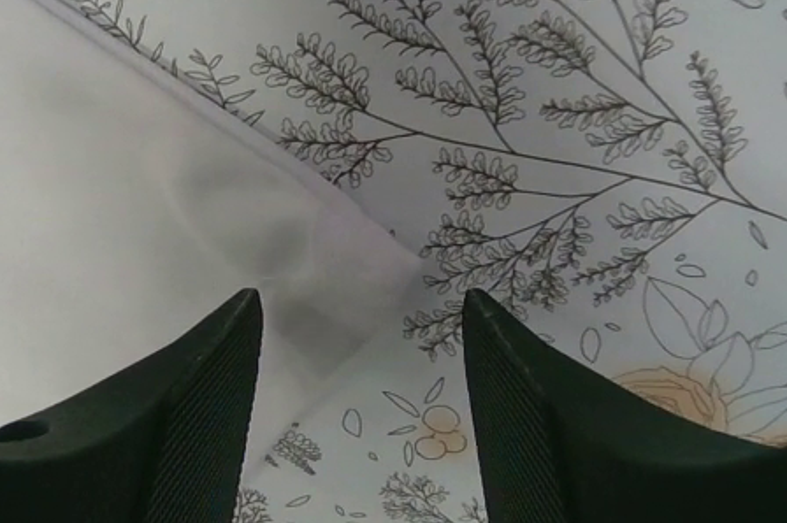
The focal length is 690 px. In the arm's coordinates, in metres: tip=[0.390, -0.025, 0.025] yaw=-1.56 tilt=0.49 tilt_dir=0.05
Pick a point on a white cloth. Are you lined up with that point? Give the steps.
White cloth: pixel (27, 214)
Going straight down, the gripper lands at: (361, 277)
Offset right in the image: about -0.077 m
Offset up in the image: about 0.015 m
Image right, in the arm's axes = (cos(yaw), sin(yaw)) = (cos(-1.56), sin(-1.56)) = (0.011, -1.000)
Image up, in the arm's axes = (-sin(yaw), cos(yaw)) = (1.000, 0.011)
Move = offset right * image right + offset up * image up = -0.077 * (0.011, -1.000) + 0.015 * (1.000, 0.011) = (0.014, 0.077) m
Goal = tip + move = (0.390, -0.025) + (0.014, 0.077) = (0.404, 0.052) m
Distance to move = sqrt(0.014^2 + 0.077^2) = 0.078 m
Lined up (within 0.02 m)? 0.078 >= 0.02, so no
